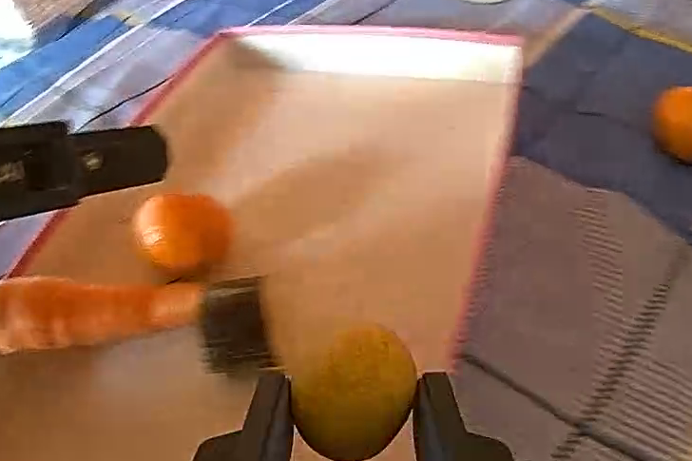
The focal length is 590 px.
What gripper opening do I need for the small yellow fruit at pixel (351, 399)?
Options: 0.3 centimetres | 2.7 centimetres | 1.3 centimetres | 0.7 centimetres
2.7 centimetres
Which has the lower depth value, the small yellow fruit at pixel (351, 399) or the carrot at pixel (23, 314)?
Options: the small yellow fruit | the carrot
the small yellow fruit
